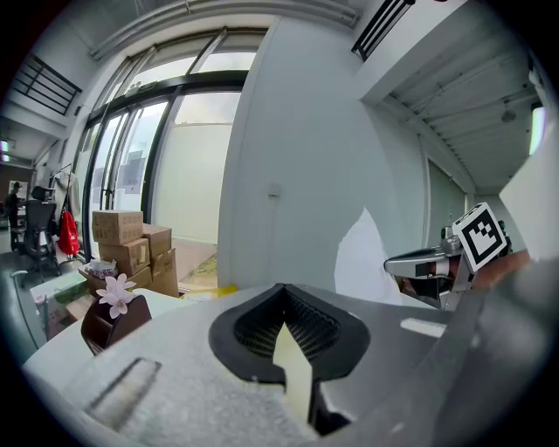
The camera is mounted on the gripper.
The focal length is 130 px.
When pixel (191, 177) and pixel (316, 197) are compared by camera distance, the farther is pixel (191, 177).
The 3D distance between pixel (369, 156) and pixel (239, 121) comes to 115.5 cm.
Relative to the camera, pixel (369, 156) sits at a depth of 101.7 cm.
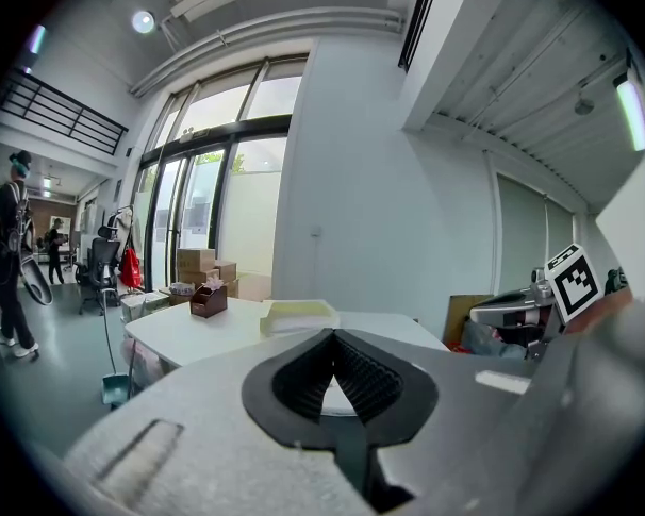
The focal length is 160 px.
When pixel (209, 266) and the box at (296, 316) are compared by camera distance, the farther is pixel (209, 266).
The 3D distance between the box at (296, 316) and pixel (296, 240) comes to 81.0 cm.
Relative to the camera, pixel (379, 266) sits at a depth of 134.5 cm.
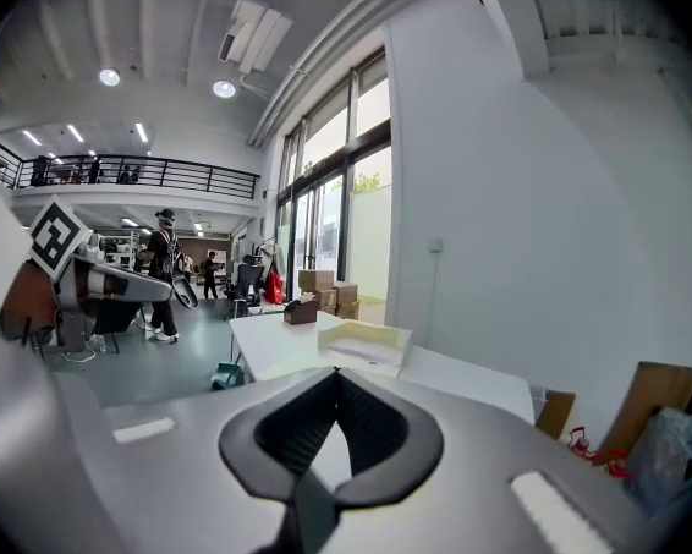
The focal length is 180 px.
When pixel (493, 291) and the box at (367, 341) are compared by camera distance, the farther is pixel (493, 291).
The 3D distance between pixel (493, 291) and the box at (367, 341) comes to 79.8 cm.
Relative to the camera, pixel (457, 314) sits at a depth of 105.9 cm.
